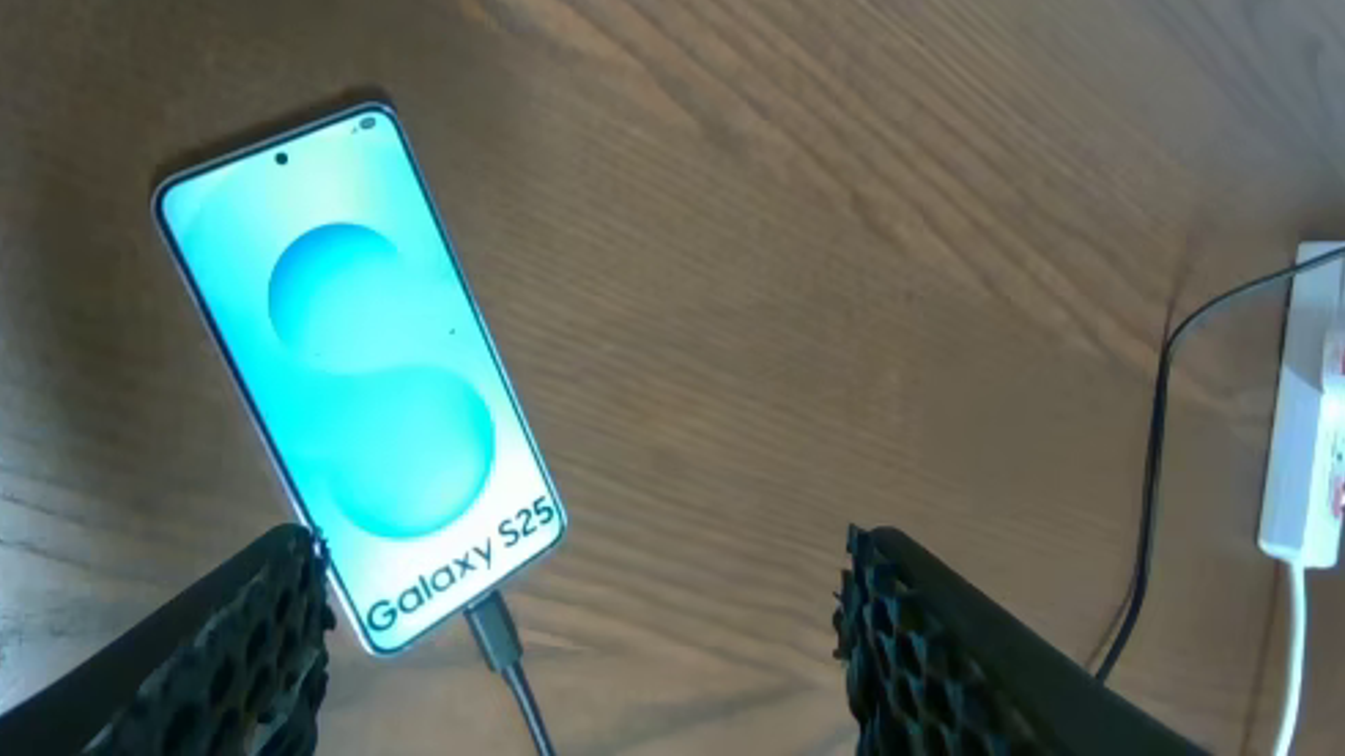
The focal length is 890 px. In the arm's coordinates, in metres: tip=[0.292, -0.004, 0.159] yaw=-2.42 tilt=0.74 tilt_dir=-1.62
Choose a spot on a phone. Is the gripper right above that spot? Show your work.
Phone: at (302, 225)
Spot straight below the gripper: (238, 413)
Gap right in the image: about 0.014 m
Gap up in the image: about 0.050 m
Image right, in the arm's axes = (cos(yaw), sin(yaw)) = (cos(-2.42), sin(-2.42)) = (-0.751, -0.661)
Image up, in the arm's axes = (-sin(yaw), cos(yaw)) = (0.661, -0.751)
Move = gap right * image right + gap up * image up = 0.014 * (-0.751, -0.661) + 0.050 * (0.661, -0.751) = (0.023, -0.047) m
New position = tip + move = (0.292, -0.004) + (0.023, -0.047) = (0.315, -0.051) m
Length of the move = sqrt(0.023^2 + (-0.047)^2) = 0.052 m
Lined up (within 0.02 m)? 0.052 >= 0.02, so no
